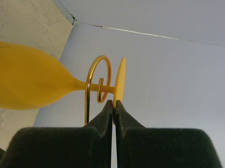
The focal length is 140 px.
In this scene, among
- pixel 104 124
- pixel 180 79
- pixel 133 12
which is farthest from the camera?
pixel 180 79

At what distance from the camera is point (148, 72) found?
446 millimetres

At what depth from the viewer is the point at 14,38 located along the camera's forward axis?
31.8 cm

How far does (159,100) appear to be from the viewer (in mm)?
422

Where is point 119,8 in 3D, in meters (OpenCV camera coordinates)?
(0.012, -0.222, 0.391)

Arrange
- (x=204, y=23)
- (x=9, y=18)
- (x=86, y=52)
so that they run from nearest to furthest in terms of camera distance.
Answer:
(x=9, y=18) → (x=204, y=23) → (x=86, y=52)

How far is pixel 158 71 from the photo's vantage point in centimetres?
44.0

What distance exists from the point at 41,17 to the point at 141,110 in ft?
1.275

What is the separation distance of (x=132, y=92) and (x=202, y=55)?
9.58 inches

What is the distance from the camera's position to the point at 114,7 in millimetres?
392

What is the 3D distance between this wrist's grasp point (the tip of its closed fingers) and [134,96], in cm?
29.8

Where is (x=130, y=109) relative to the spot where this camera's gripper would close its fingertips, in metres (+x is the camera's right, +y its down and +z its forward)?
(0.051, 0.060, 0.286)

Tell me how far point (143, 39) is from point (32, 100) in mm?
412

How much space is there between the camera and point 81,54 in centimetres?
50.6

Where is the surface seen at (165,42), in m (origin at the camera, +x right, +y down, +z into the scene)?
(0.168, -0.142, 0.453)

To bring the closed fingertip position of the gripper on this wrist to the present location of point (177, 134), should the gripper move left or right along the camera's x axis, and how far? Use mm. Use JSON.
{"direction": "right", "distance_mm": 16}

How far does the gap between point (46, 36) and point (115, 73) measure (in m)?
0.236

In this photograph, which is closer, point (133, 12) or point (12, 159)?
point (12, 159)

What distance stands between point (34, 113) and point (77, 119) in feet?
0.457

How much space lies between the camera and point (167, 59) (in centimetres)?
44.1

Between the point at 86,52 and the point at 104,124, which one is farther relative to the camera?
the point at 86,52

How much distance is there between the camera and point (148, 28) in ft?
1.448

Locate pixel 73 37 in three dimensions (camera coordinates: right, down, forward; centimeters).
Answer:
(-15.6, -18.3, 51.8)

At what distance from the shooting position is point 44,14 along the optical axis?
37.5cm

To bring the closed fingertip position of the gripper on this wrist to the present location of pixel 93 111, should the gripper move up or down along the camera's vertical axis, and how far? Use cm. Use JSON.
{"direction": "down", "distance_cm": 6.8}

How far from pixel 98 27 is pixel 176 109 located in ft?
1.293

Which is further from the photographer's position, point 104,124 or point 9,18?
point 9,18
